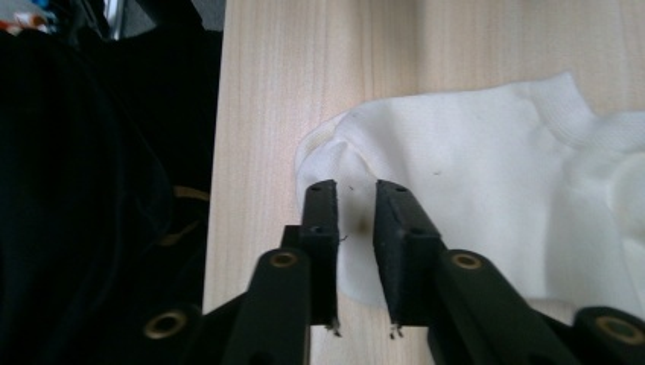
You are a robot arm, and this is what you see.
> Quick one: how much further out is point (81, 304) than point (245, 55) (cm)? A rough figure will do. Digits only.
4
> Find the depth of point (533, 117). Measure in cm. A rough figure will do. Digits only.
14
> What's the depth of point (158, 93) in this frame (cm)? A rough figure will do. Digits only.
29
> How far away does point (524, 288) sit from the point where this was shot (cm)? A rough figure will do. Digits only.
12
> From the camera, how far is point (57, 338) (cm)? A rough figure will do. Digits only.
22
